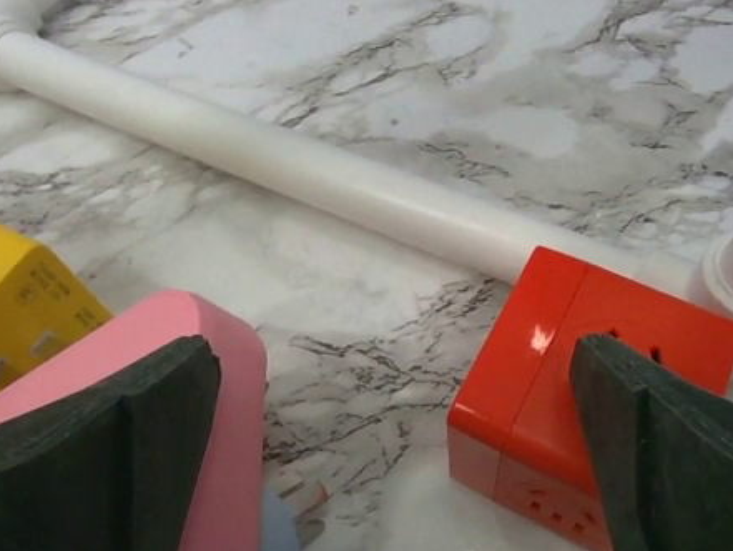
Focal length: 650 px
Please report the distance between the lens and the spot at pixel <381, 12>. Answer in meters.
0.336 meters.
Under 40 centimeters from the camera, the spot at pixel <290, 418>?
Yes.
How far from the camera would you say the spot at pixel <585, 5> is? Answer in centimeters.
32.1 centimeters.
